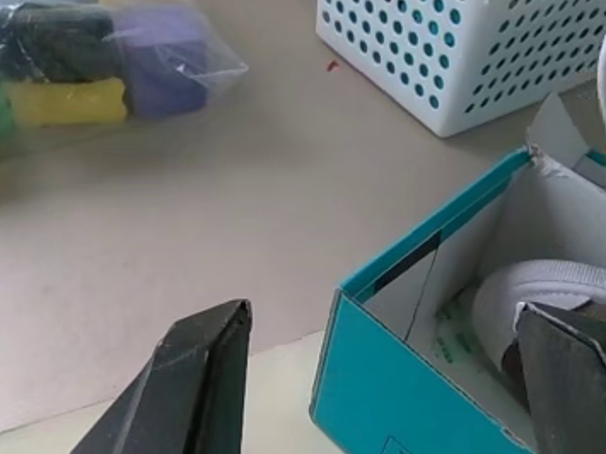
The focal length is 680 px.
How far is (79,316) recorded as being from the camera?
13.02 inches

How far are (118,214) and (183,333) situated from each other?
31.5cm

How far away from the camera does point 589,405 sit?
7.6cm

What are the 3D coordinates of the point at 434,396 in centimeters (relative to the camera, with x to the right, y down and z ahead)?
(4.3, 5.6, 21.4)

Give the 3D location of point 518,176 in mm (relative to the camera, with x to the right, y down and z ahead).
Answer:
(101, -23, 314)

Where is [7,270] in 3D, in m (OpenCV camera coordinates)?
(-0.151, 0.023, 0.348)

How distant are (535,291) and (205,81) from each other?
247 millimetres

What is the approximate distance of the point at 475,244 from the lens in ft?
1.048

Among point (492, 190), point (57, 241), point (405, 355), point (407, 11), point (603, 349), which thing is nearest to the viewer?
point (603, 349)

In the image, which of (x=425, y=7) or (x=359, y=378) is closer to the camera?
(x=359, y=378)

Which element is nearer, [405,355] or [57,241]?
[405,355]

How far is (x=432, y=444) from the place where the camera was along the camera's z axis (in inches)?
8.99

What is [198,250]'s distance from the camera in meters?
0.371

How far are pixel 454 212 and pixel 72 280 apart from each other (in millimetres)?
197

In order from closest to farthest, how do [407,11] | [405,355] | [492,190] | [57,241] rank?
[405,355] < [492,190] < [57,241] < [407,11]

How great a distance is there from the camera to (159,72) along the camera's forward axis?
42.2 cm

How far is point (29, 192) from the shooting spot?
393mm

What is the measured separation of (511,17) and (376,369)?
10.33 inches

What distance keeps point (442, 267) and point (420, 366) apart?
93 millimetres

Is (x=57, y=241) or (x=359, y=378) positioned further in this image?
(x=57, y=241)

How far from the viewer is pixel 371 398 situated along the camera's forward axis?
243 millimetres

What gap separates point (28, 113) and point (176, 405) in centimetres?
37.4

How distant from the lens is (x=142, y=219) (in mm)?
385
